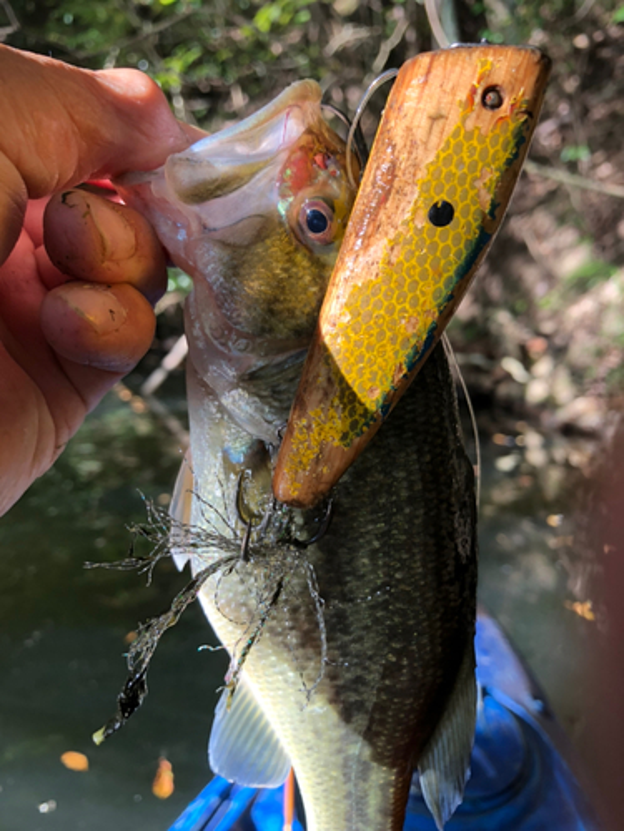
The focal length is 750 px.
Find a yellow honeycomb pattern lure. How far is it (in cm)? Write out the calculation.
Location: (408, 246)
Edge pixels: (295, 502), (498, 47)
Apparent size = √((498 - 295)² + (502 - 47)²) = 498 px
Physical size ≈ 10.0 cm
Depth = focal length × physical size / apparent size = 750 × 10.0 / 498 = 15.1 cm
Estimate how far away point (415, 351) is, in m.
0.155
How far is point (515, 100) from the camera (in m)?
0.145
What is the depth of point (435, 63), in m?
0.148
